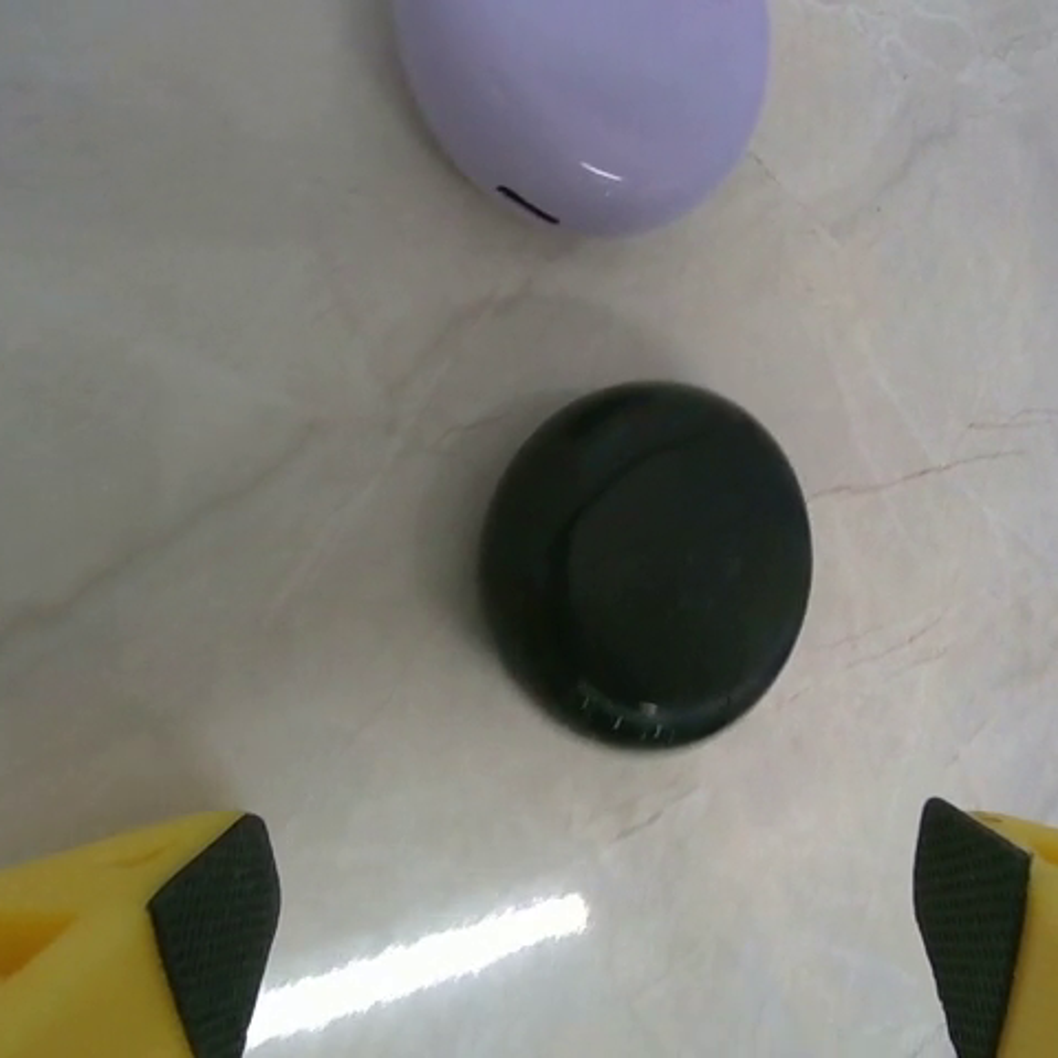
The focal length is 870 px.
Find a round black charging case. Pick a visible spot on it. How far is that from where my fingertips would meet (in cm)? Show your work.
Where the fingertips would meet: pixel (598, 859), depth: about 9.3 cm
Round black charging case: pixel (651, 565), depth: about 11.0 cm
Forward = object depth - fingertip depth = 11.0 - 9.3 = 1.7 cm
Right of the fingertips: about 0.7 cm
Down from the fingertips: about -3.1 cm
Straight-line distance = sqrt(forward^2 + right^2 + down^2) = sqrt(1.7^2 + 0.7^2 + (-3.1)^2) = 3.6 cm
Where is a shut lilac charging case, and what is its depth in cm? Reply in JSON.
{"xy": [585, 102], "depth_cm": 9.9}
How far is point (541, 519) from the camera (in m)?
0.104
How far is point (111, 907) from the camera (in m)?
0.069
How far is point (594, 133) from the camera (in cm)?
10.0
